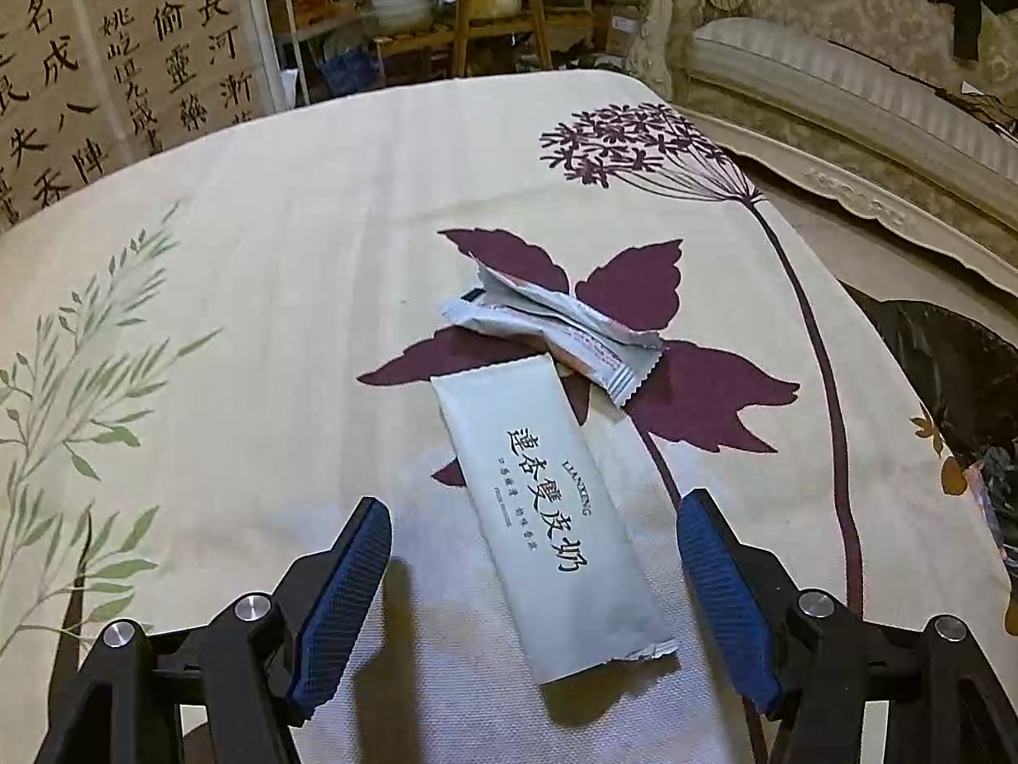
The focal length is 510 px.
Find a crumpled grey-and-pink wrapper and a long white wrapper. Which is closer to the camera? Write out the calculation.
Crumpled grey-and-pink wrapper: pixel (555, 331), depth ≈ 15.3 cm
Long white wrapper: pixel (550, 525), depth ≈ 11.5 cm
Comparison: 11.5 < 15.3
Closer: long white wrapper
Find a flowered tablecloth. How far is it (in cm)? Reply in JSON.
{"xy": [263, 284], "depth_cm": 18.8}
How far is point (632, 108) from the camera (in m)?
0.286
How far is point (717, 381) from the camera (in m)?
0.154
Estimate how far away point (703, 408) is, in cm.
14.8
